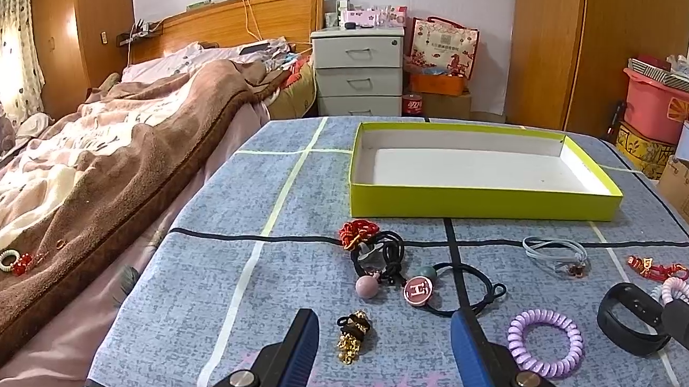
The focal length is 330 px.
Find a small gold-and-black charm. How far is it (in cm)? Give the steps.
Position in the image: (355, 336)
Endpoints: (353, 312), (356, 360)
Size in the image = √((356 − 353)² + (360 − 312)²) = 48 px
Real size ≈ 2.9 cm
Distance from the camera = focal length × real size ÷ size in the image = 330 × 2.9 ÷ 48 = 19.9 cm
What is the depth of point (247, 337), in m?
0.185
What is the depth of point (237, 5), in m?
1.376
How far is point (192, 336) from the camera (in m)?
0.180
